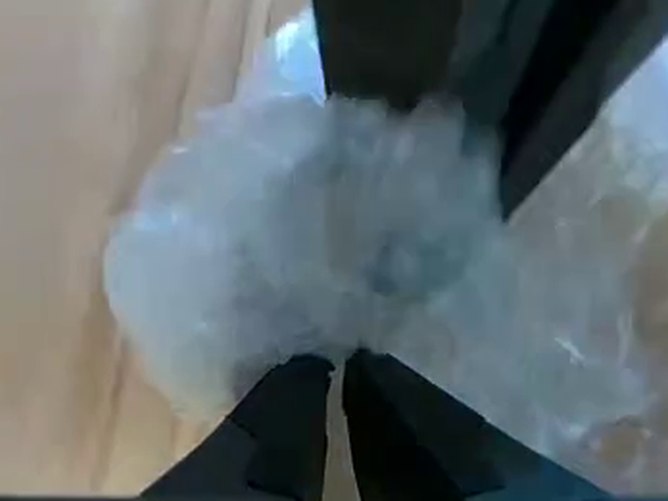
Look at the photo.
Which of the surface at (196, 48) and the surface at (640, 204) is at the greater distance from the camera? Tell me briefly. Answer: My answer is the surface at (196, 48).
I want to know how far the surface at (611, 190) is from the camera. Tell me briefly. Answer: About 0.116 m from the camera.
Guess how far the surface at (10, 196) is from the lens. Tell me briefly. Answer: About 0.150 m.
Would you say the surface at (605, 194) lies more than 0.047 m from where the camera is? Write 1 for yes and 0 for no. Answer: 1
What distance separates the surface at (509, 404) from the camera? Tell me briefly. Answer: 0.107 m, roughly.
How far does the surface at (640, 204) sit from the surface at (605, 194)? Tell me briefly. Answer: Roughly 0.007 m.
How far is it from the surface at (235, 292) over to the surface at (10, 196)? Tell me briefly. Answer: I get 0.081 m.
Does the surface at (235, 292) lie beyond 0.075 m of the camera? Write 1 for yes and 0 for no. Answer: 1
